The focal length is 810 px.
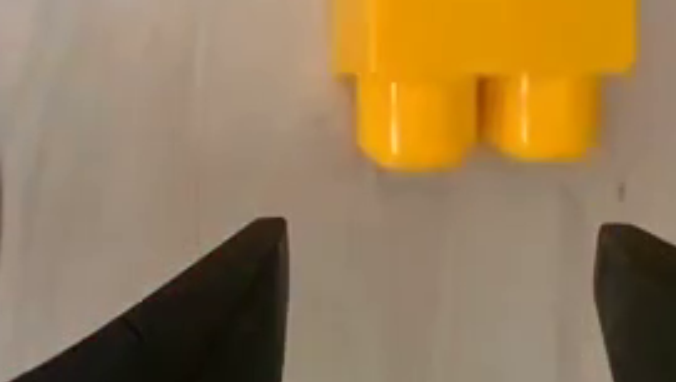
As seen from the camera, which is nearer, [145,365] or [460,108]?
[145,365]

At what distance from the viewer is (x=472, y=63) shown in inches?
6.53

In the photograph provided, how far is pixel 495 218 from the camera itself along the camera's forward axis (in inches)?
8.25

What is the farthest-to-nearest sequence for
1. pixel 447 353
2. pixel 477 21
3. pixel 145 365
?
pixel 447 353 → pixel 477 21 → pixel 145 365

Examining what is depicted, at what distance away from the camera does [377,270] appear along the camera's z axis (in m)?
0.202

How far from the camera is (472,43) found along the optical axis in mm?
165

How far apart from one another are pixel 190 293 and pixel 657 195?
0.569 feet

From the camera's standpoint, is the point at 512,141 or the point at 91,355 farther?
the point at 512,141

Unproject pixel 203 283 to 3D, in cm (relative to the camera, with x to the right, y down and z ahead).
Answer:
(-1.4, 0.9, 8.6)

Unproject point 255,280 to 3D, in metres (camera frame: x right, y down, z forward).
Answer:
(-0.009, 0.009, 0.086)

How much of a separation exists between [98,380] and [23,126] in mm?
124

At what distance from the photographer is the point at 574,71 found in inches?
6.77

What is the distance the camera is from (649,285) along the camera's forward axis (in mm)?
89

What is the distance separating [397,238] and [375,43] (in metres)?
0.060

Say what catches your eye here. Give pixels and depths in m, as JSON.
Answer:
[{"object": "yellow brick", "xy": [487, 21], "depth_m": 0.165}]

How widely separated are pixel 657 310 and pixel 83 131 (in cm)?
13.1

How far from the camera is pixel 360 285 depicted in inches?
7.94

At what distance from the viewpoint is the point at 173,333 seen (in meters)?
0.074
